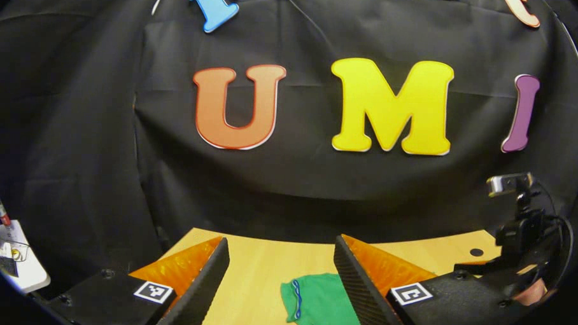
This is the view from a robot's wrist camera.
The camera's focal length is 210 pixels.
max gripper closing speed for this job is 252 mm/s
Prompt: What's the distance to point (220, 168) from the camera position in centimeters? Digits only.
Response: 56.1

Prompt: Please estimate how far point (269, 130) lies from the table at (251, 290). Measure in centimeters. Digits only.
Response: 47.7

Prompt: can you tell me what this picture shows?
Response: a gripper with two black and orange fingers points at a light wooden table with a green cloth on it, in front of a black curtain decorated with big colorful letters.

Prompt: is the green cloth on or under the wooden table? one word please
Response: on

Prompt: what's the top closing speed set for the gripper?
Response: 252 mm/s

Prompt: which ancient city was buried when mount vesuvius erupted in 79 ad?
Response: pompeii

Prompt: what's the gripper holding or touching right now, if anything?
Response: it doesn't seem to be holding anything.

